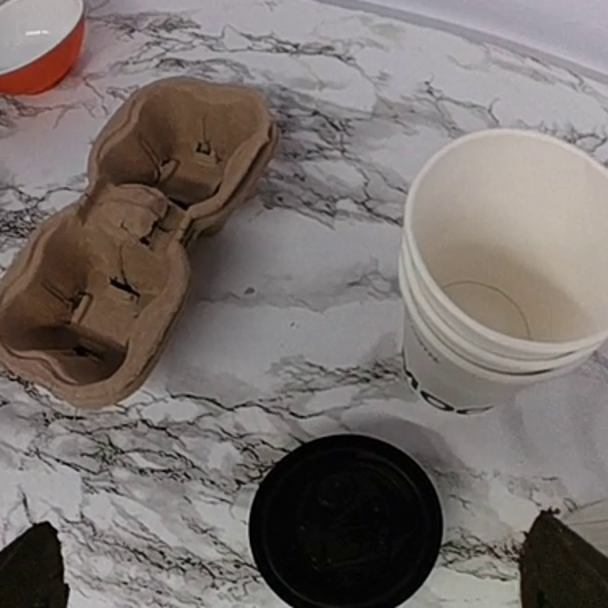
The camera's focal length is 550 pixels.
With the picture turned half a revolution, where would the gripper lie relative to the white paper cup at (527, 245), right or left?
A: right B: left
A: right

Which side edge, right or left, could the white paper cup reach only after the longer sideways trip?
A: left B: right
A: left

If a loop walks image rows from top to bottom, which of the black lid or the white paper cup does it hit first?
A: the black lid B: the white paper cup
B: the white paper cup

